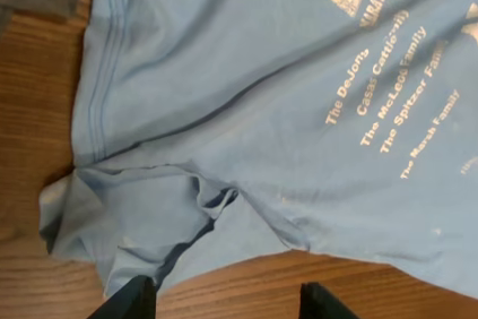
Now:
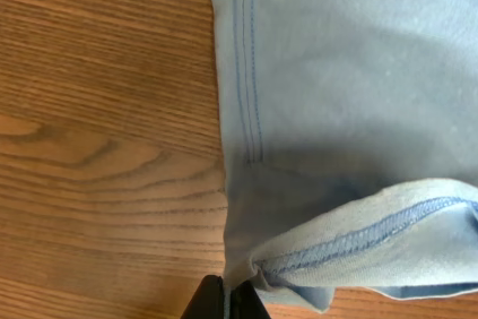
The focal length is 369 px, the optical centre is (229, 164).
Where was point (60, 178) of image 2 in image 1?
[33, 269]
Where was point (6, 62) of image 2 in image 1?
out of view
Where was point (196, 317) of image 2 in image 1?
on the gripper
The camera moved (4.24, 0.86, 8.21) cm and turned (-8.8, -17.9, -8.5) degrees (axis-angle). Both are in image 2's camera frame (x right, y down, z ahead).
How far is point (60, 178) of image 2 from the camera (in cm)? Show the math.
Same point in image 1: (33, 269)
Lens distortion: small
Without the rotation = (33, 269) rotated by (8.8, 17.9, 8.5) degrees = (159, 184)
Parallax in x = 159 - 60 = 99 px
Pixels from centre = 159 - 229 = -70 px
Depth = (focal length · move right - pixels from centre · move ahead) / parallax = (369 · 4.24 - (-70) · 8.21) / 99 = (1564.56 - (-574.7)) / 99 = 2139.26 / 99 = 21.6 cm
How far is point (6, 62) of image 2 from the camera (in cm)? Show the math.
Same point in image 1: out of view, so can't triangulate
Depth by eye ≈ 19.3 cm
